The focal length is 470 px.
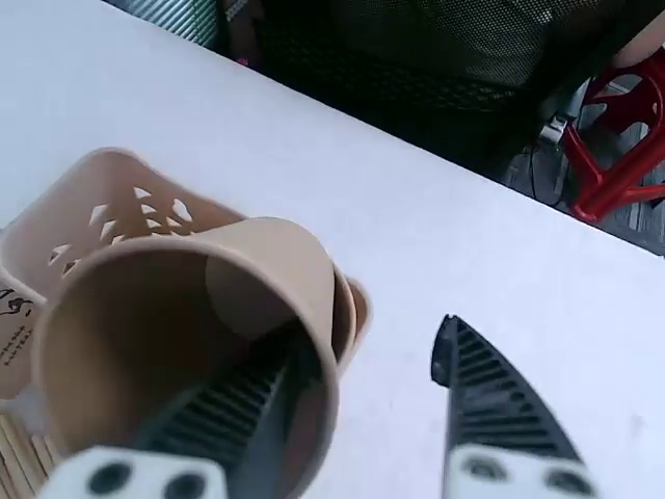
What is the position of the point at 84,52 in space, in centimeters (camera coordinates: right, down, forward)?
(-22.4, -17.1, 40.8)

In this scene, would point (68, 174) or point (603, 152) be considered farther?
point (603, 152)

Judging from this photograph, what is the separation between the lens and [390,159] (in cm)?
42.1

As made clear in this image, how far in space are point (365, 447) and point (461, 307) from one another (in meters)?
0.132

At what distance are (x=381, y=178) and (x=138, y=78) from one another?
0.227 m

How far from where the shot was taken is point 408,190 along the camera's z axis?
412 millimetres

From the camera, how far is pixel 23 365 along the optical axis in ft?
0.956

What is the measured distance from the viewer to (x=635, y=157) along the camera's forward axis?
1.085 meters

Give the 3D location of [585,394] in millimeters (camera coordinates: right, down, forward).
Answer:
(188, 112, 365)

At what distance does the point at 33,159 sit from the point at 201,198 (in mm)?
232

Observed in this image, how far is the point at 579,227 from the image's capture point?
428mm

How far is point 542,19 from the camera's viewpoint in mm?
513

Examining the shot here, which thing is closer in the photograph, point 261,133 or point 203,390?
point 203,390

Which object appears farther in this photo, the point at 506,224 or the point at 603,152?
the point at 603,152

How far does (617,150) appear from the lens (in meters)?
1.333

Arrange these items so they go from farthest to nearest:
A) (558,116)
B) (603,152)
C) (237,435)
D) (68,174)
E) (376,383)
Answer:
1. (603,152)
2. (558,116)
3. (376,383)
4. (68,174)
5. (237,435)

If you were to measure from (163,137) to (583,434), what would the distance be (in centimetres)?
40.2

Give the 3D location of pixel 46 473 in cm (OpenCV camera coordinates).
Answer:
(-18.1, 13.6, 28.4)

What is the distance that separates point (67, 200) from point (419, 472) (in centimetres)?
27.1

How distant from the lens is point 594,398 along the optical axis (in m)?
0.365

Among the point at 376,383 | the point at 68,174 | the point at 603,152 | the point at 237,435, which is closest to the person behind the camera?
the point at 237,435

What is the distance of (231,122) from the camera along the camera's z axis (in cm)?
40.5

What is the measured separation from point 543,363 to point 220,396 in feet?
1.098
